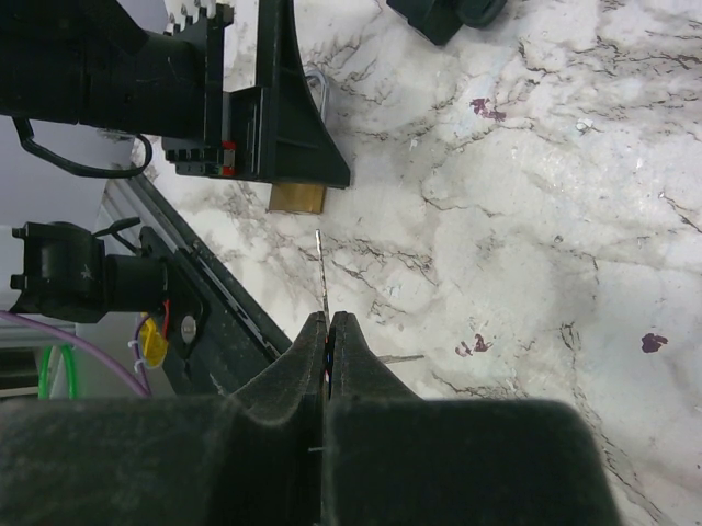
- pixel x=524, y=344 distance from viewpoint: 8.6 inches
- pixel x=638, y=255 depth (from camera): 7.4 inches
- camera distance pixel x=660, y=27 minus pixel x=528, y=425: 6.2 inches
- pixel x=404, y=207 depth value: 10.9 inches
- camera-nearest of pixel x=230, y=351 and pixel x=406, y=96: pixel x=406, y=96
